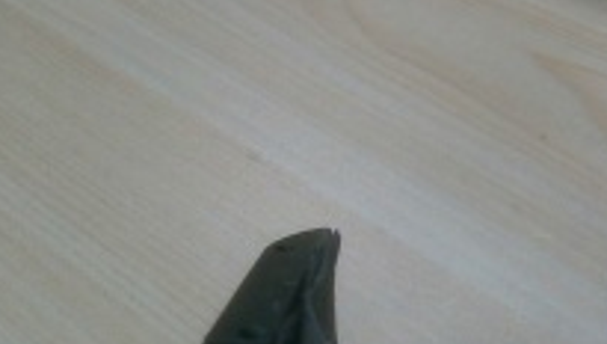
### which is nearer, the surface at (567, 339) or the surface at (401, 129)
The surface at (567, 339).

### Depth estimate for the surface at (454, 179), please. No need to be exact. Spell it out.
One hundred sixty-five millimetres.

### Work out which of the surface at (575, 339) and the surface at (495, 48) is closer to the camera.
The surface at (575, 339).

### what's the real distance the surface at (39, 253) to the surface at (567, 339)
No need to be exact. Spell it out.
One hundred thirty-seven millimetres.

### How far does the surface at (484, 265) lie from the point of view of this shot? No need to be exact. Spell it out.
One hundred fifty millimetres.

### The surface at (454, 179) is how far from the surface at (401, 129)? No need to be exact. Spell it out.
Twenty-two millimetres.

